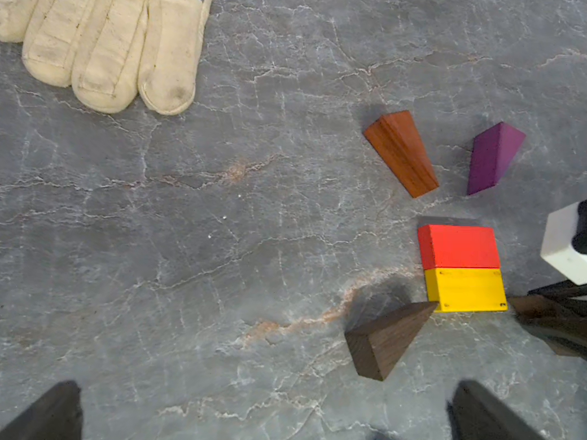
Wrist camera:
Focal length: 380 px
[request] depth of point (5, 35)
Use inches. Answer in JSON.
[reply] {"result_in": 8.4}
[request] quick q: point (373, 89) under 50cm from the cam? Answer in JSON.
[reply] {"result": true}
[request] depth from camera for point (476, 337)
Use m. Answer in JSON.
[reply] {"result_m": 0.306}
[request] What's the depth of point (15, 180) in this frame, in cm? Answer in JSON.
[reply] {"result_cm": 21.1}
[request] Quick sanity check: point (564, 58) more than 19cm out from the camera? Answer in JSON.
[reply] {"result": true}
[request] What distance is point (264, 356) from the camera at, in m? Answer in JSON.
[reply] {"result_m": 0.244}
